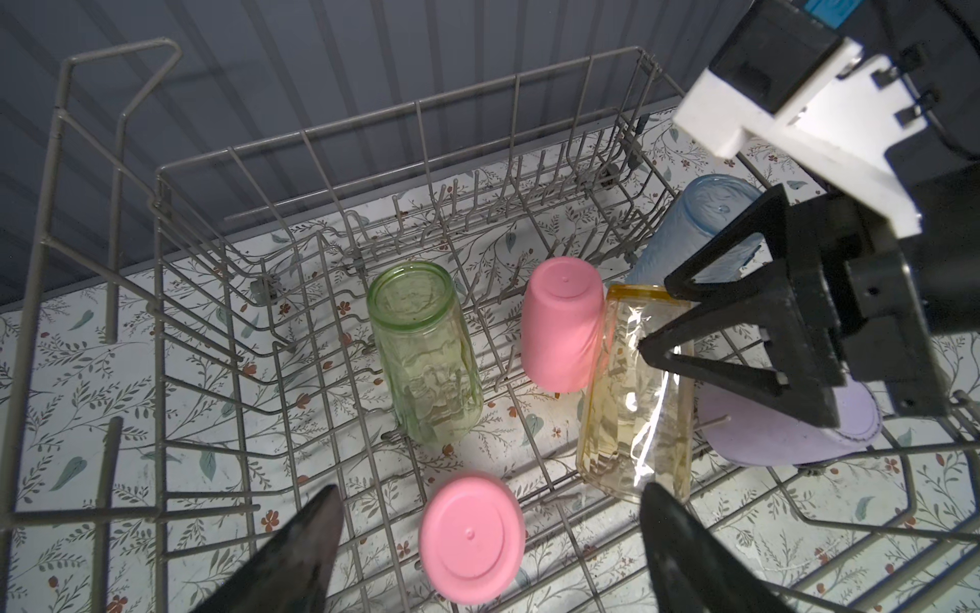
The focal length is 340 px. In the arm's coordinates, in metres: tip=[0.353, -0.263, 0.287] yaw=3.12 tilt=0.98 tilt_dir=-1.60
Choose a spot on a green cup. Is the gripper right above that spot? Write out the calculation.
Green cup: at (424, 350)
Where the gripper would land: (485, 510)
Error right in the picture ≈ -0.040 m
Error up in the picture ≈ 0.086 m
Picture right, in the arm's axes = (cos(yaw), sin(yaw)) = (cos(3.12), sin(3.12)) = (-1.000, 0.022)
Picture up, in the arm's axes = (-sin(yaw), cos(yaw)) = (-0.022, -1.000)
Move = error right · picture right + error up · picture up = -0.040 · (-1.000, 0.022) + 0.086 · (-0.022, -1.000) = (0.038, -0.087) m
New position = tip + move = (0.353, -0.263) + (0.038, -0.087) = (0.391, -0.350) m
Length of the move = √(0.038² + (-0.087)²) = 0.095 m
Lined up (within 0.02 m)? 0.095 ≥ 0.02, so no
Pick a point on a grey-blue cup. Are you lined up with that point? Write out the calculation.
Grey-blue cup: at (700, 229)
Where the gripper would land: (485, 510)
Error right in the picture ≈ 0.161 m
Error up in the picture ≈ 0.172 m
Picture right, in the arm's axes = (cos(yaw), sin(yaw)) = (cos(3.12), sin(3.12)) = (-1.000, 0.022)
Picture up, in the arm's axes = (-sin(yaw), cos(yaw)) = (-0.022, -1.000)
Move = error right · picture right + error up · picture up = 0.161 · (-1.000, 0.022) + 0.172 · (-0.022, -1.000) = (-0.165, -0.168) m
New position = tip + move = (0.353, -0.263) + (-0.165, -0.168) = (0.188, -0.431) m
Length of the move = √((-0.165)² + (-0.168)²) = 0.235 m
Lined up (within 0.02 m)? 0.235 ≥ 0.02, so no
